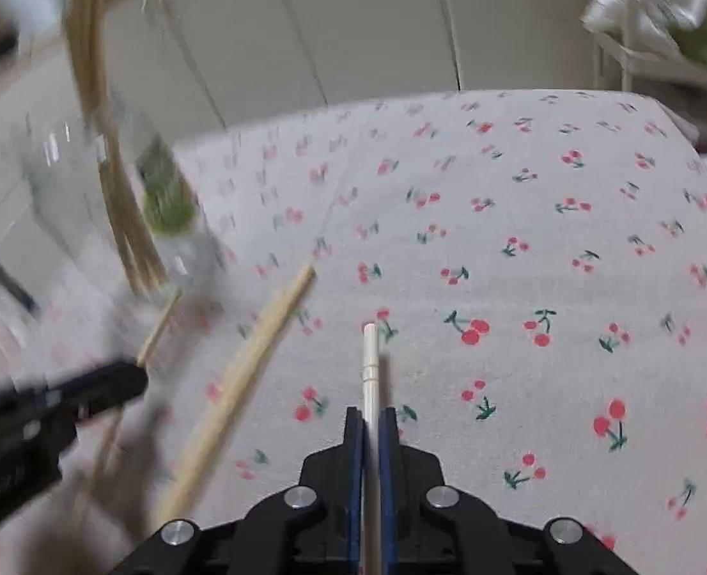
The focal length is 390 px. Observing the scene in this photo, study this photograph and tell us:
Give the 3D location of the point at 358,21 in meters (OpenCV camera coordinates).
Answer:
(0.005, -0.668, 0.821)

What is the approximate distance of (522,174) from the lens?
0.20 metres

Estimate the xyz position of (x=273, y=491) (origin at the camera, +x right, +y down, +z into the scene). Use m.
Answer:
(-0.030, 0.074, 0.129)

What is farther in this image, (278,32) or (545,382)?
(278,32)

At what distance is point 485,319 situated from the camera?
0.15m

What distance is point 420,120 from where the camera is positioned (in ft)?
0.84

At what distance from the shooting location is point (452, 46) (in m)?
0.82

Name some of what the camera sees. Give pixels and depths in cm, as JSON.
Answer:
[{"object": "cherry-print cloth", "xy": [561, 281], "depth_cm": 14.9}, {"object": "pale chopstick", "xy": [371, 364], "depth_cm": 14.2}]

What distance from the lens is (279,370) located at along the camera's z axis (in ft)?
0.54

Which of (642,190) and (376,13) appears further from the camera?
(376,13)

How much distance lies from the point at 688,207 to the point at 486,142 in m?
0.13

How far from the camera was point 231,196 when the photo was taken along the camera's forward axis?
0.886 feet

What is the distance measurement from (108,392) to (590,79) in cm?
106.2

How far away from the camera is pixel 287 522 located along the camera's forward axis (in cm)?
6.5

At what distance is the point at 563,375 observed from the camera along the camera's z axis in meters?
0.12

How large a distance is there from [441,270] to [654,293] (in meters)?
0.10

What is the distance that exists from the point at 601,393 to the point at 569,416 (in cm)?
1.5

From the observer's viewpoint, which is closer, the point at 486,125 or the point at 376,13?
the point at 486,125
